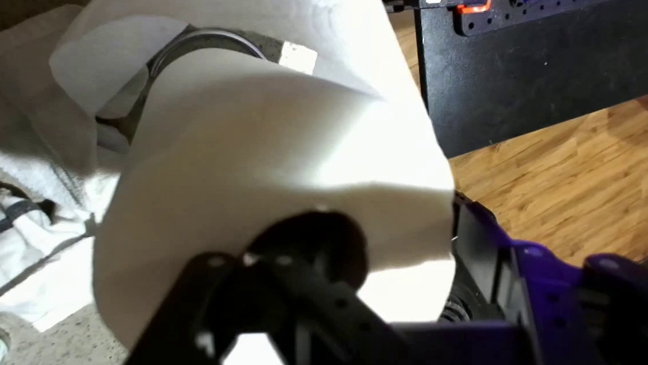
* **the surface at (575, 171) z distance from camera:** 189 cm.
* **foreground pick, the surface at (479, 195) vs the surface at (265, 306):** The surface at (265, 306).
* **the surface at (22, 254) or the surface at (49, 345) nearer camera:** The surface at (22, 254).
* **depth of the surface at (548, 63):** 56 cm.
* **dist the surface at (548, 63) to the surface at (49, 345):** 70 cm.
